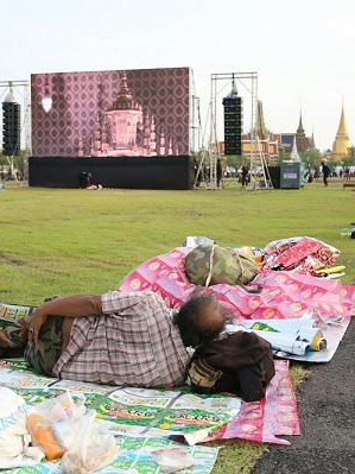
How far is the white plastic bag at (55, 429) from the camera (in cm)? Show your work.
Edge pixels: (57, 396), (57, 459)
True size: about 28.0 cm
Size in pixels = 459 - 396 = 63 px
Focal length: about 670 px
Depth = focal length * true size / size in pixels = 670 * 28.0 / 63 = 297.8 cm
